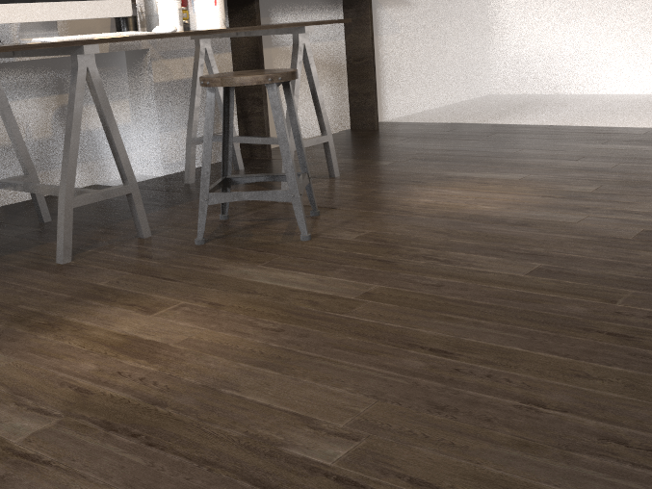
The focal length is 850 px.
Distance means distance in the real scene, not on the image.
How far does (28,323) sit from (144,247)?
2.22ft

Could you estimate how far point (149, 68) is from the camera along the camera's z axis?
3.85 metres

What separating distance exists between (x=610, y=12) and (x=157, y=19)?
12.2 ft

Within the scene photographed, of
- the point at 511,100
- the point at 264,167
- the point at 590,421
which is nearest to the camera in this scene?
the point at 590,421

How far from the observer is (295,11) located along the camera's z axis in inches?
180

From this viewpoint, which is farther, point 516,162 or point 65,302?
point 516,162

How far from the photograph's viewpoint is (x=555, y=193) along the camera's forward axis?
10.0 ft

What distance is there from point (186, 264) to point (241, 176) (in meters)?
0.54

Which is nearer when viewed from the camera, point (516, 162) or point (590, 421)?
point (590, 421)

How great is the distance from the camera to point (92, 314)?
6.94 ft

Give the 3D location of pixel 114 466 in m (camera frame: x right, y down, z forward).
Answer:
(-0.34, 0.35, 1.39)

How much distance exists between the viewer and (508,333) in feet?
5.95

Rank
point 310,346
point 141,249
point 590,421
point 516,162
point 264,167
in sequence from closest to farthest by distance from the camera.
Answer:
1. point 590,421
2. point 310,346
3. point 141,249
4. point 516,162
5. point 264,167

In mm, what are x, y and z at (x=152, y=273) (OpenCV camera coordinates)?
(-490, 82, 2420)

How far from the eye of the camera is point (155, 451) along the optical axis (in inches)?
56.2

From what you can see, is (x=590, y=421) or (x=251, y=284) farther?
(x=251, y=284)

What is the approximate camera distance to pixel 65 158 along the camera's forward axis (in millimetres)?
2565

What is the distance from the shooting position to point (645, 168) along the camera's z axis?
11.0 ft

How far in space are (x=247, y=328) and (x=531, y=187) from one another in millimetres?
1604

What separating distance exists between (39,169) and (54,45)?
4.32ft

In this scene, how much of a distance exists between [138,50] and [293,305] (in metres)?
2.21

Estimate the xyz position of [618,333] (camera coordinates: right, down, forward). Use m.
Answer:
(0.60, 0.18, 1.77)

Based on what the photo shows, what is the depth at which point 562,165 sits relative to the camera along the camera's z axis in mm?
3545
